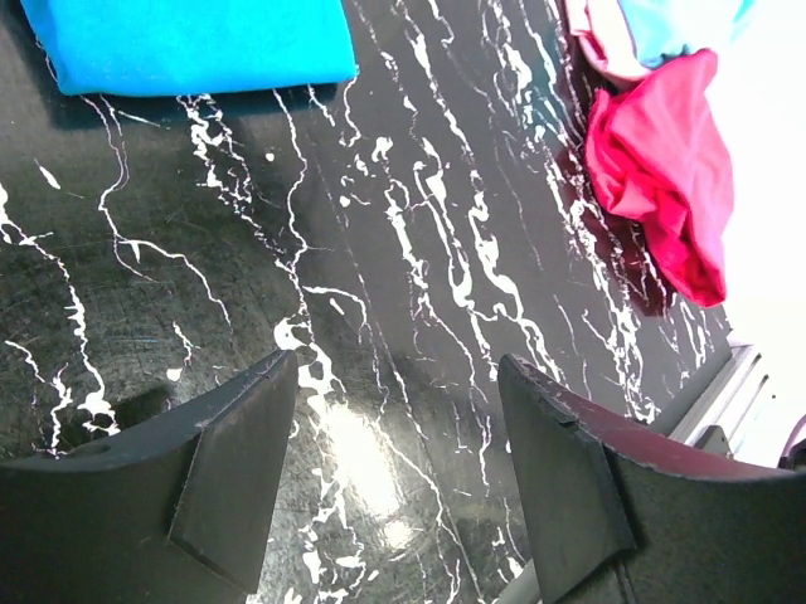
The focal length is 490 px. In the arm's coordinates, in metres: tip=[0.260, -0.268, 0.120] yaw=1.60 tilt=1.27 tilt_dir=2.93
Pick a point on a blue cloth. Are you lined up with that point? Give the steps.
Blue cloth: pixel (116, 47)
Spot straight below the gripper: (259, 404)
Error right in the image ≈ -0.089 m
Error up in the image ≈ 0.130 m
Image right, in the arm's axes = (cos(yaw), sin(yaw)) = (cos(1.60), sin(1.60)) = (-0.029, 1.000)
Image up, in the arm's axes = (-sin(yaw), cos(yaw)) = (-1.000, -0.029)
Move = error right · image right + error up · image up = -0.089 · (-0.029, 1.000) + 0.130 · (-1.000, -0.029) = (-0.127, -0.093) m
New position = tip + move = (0.260, -0.268) + (-0.127, -0.093) = (0.133, -0.361) m
Length of the move = √((-0.127)² + (-0.093)²) = 0.157 m
Lined up (within 0.02 m)? 0.157 ≥ 0.02, so no
